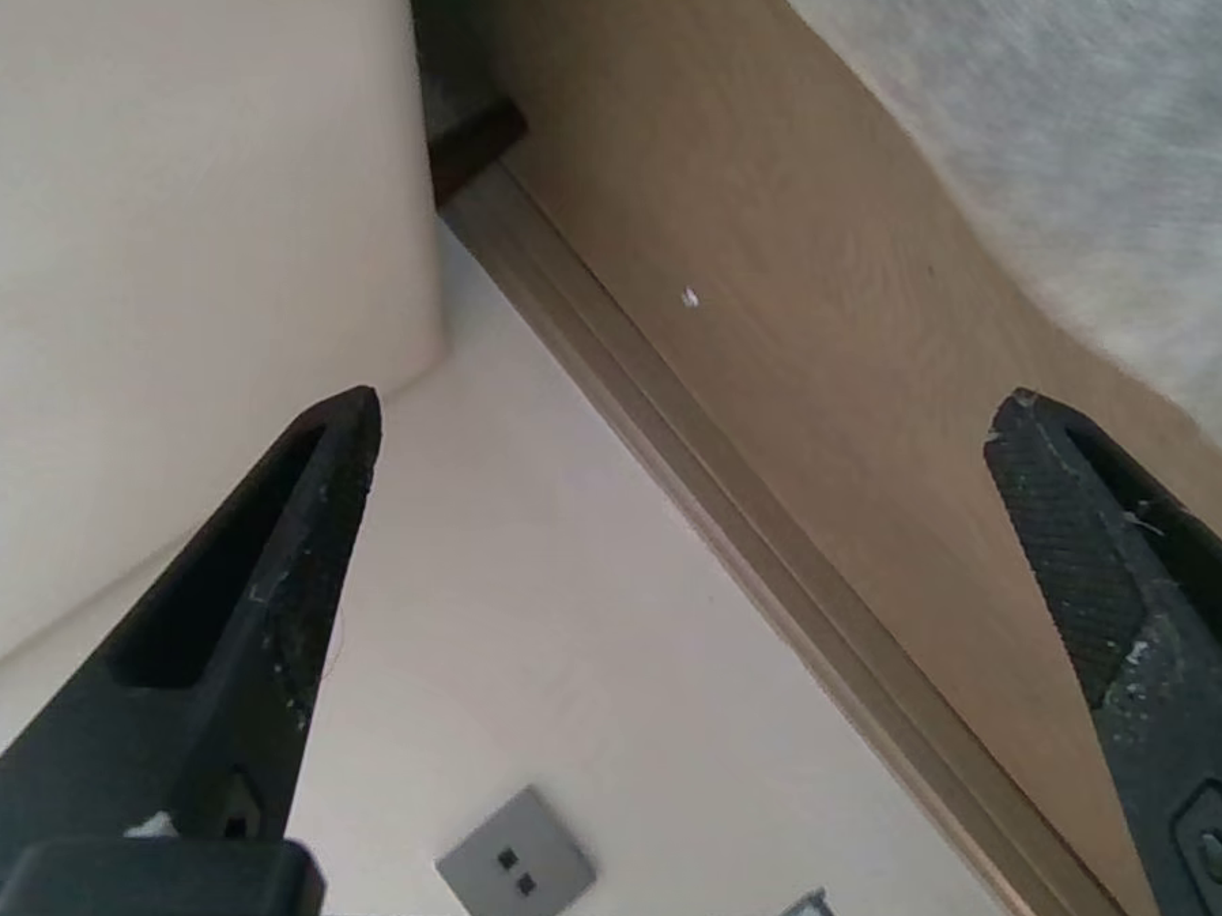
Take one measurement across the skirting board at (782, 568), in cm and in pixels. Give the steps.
True size ≈ 6.7 cm
Edges: (749, 596), (811, 545)
Size in pixels = √((811 − 749)² + (596 − 545)²) = 80 px
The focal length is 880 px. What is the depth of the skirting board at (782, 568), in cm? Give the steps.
Distance from the camera = focal length × true size ÷ size in pixels = 880 × 6.7 ÷ 80 = 73.7 cm
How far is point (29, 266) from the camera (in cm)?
35.7
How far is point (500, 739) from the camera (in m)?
0.69
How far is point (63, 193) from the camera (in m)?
0.34
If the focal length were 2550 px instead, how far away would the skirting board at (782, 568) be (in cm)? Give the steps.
Distance from the camera = focal length × true size ÷ size in pixels = 2550 × 6.7 ÷ 80 = 213.6 cm
